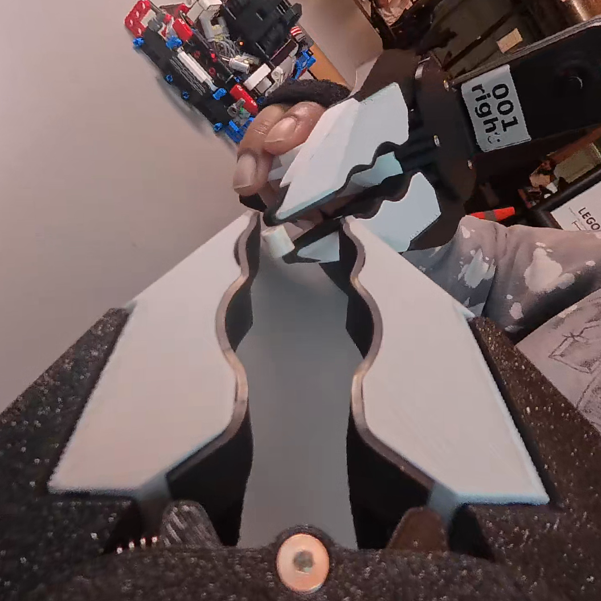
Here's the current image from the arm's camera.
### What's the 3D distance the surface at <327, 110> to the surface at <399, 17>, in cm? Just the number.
402.6

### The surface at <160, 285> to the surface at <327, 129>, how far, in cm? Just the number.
9.6

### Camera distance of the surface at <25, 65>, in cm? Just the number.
23.2

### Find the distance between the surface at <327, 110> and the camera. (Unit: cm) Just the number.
17.8

